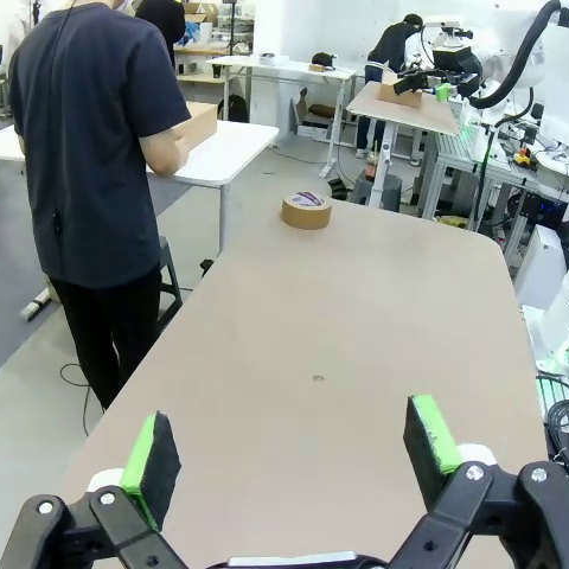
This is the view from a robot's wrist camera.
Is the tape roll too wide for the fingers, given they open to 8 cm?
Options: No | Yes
Yes
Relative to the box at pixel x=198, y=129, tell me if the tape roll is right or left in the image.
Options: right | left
right
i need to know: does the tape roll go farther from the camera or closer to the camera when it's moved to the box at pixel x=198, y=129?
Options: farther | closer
farther
